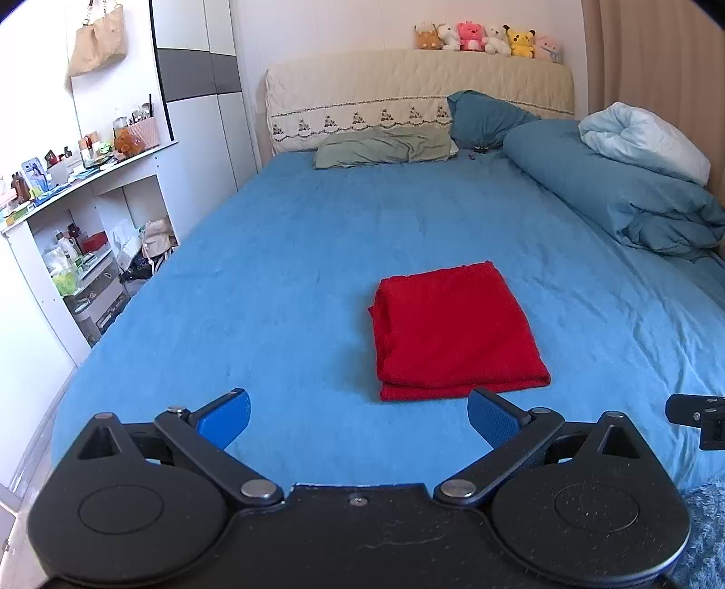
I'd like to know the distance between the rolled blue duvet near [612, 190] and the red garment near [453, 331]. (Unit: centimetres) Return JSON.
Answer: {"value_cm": 62.5}
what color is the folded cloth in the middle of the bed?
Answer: it's red.
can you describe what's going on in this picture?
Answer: a two-fingered gripper is held over a large bed, with a folded piece of cloth lying in front of it. pillows and bedding are piled toward the far end, and a row of stuffed toys sits above the headboard. on the left there's a cluttered desk next to a tall cabinet.
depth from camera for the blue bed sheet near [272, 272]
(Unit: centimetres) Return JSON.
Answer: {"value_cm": 69.2}
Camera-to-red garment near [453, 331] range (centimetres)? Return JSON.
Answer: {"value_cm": 45.6}
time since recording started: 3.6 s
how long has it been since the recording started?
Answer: it's been 3.6 s since the recording started.
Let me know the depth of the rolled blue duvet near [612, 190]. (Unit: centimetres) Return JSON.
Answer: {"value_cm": 63.0}
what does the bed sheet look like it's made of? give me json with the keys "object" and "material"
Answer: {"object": "bed sheet", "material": "fabric"}
